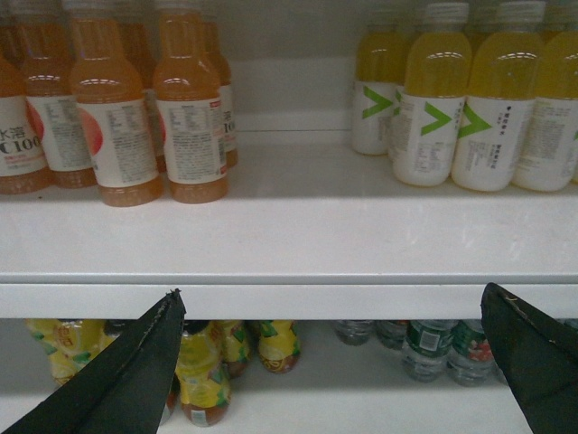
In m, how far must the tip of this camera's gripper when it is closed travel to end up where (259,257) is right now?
0.20

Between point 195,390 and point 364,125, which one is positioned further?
point 364,125

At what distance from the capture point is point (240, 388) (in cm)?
53.0

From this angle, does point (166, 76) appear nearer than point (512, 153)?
Yes

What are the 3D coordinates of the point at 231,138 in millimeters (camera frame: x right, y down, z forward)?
(-86, -116, 481)

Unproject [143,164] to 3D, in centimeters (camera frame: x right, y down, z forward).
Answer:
(-15.7, -6.4, 37.1)

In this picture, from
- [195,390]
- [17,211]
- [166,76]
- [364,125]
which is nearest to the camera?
[166,76]

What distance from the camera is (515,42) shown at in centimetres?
34.5

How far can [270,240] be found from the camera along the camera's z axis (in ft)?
1.07

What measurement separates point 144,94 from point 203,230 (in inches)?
5.96

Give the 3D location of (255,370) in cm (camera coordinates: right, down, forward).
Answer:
(-6.3, 22.1, 55.6)

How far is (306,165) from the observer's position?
0.49 meters

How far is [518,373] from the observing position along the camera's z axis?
0.283 ft

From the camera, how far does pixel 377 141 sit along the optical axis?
503mm

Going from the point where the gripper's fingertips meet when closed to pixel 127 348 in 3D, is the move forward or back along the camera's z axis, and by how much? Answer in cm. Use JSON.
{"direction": "back", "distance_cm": 2.5}

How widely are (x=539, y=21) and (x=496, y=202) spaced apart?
0.580 ft

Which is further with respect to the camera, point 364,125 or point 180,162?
point 364,125

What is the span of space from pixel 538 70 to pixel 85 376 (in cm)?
44.4

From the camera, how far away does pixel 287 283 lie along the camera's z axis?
0.927 feet

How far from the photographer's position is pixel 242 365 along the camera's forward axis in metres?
0.54

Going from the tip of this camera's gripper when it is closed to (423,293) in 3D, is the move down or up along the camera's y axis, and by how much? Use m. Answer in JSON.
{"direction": "down", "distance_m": 0.029}

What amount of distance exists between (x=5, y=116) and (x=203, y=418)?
0.41 m

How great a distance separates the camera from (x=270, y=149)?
552 millimetres

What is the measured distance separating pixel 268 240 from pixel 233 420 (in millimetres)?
305

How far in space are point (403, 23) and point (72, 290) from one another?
0.46 m

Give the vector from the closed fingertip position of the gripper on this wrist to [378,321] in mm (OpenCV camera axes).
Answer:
(127, 135, 499)

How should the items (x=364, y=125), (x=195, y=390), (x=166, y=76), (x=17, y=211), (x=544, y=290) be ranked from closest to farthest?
(x=544, y=290) → (x=166, y=76) → (x=17, y=211) → (x=195, y=390) → (x=364, y=125)
